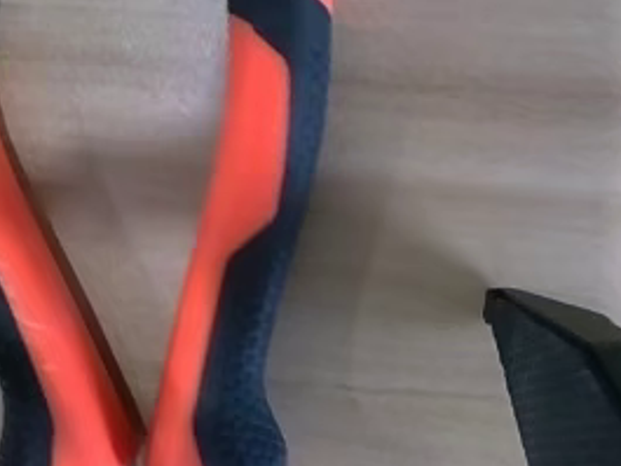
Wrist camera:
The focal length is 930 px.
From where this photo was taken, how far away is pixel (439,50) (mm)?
~123 millimeters
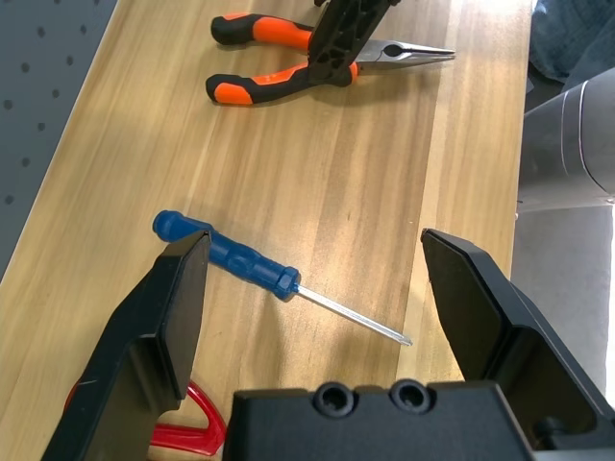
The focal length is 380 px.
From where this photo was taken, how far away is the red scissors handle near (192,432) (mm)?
~198 millimeters
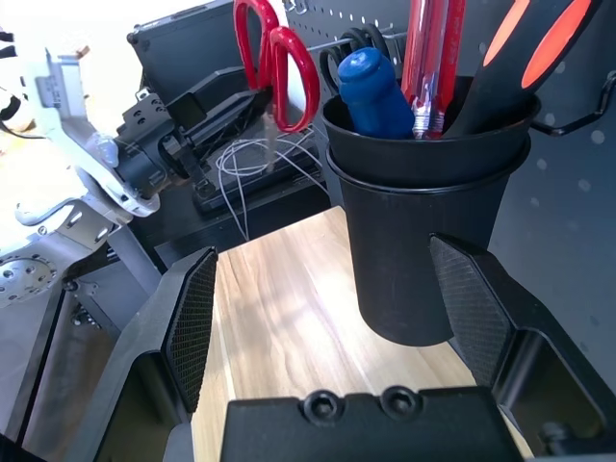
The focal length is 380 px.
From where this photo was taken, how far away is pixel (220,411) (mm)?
~393 millimeters
